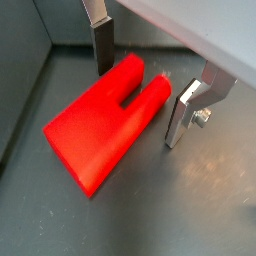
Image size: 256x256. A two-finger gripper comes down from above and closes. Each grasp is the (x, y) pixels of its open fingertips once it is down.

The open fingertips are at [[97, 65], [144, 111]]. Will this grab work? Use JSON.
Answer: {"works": false, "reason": "finger_hits_object"}

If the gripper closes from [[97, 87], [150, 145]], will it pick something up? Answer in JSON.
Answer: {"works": true}

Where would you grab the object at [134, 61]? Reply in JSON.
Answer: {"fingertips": [[57, 113], [126, 195]]}

